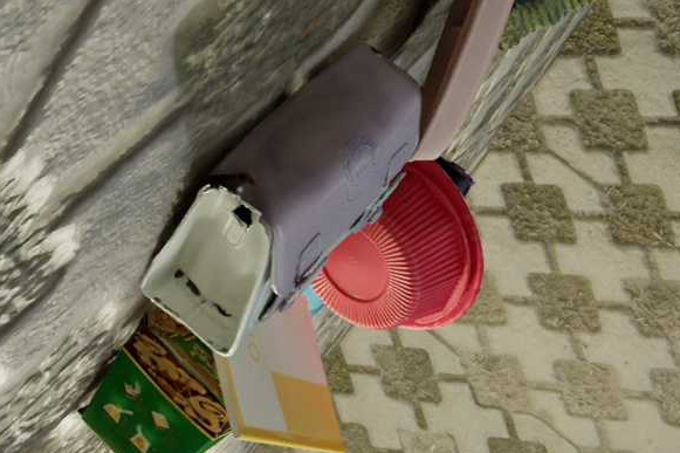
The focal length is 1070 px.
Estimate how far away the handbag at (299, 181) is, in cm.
74.5
